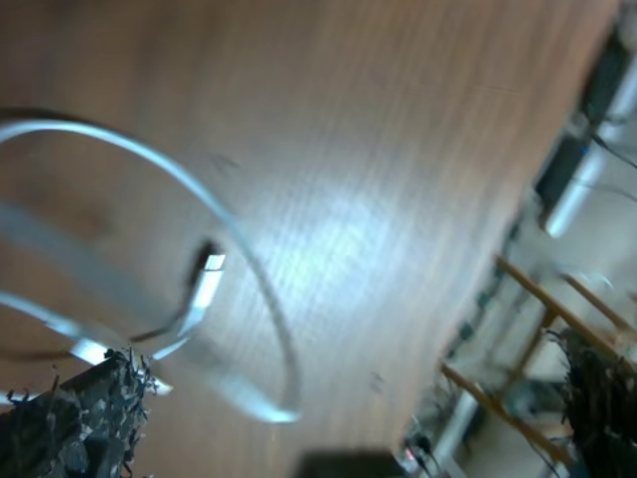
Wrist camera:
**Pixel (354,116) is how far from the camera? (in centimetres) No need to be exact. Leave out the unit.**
18

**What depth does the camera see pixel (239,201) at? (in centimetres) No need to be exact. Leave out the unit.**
18

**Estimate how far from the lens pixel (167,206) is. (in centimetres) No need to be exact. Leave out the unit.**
17

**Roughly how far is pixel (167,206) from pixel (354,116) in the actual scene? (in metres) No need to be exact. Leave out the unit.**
0.08

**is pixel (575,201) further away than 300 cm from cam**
no

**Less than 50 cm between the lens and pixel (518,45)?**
yes

